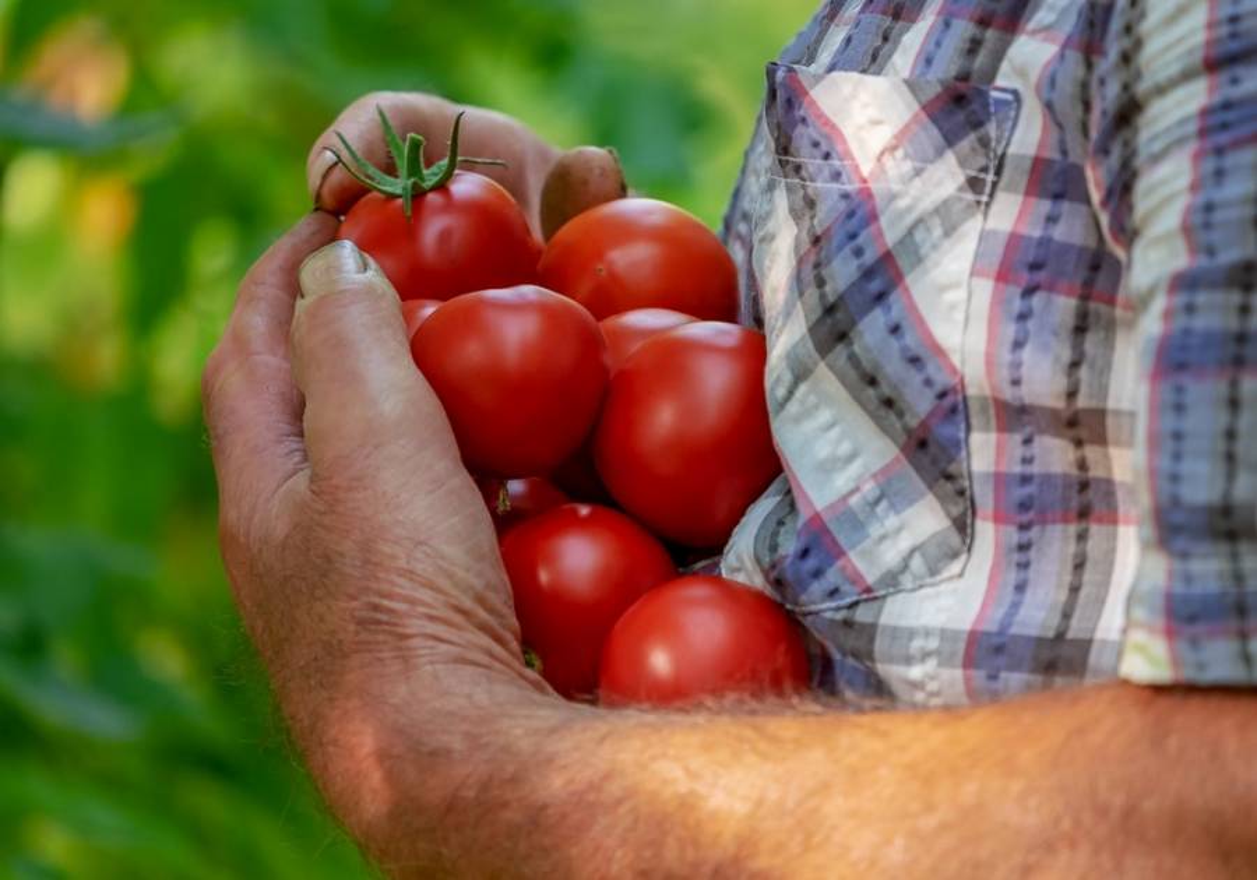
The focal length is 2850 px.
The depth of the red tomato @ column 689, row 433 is 79.0 cm.
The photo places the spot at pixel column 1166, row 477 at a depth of 65.4 cm.
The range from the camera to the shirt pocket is 73.8 cm.
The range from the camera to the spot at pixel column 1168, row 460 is 65.4 cm.
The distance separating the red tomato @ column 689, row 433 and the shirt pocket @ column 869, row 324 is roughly 7.5 cm.
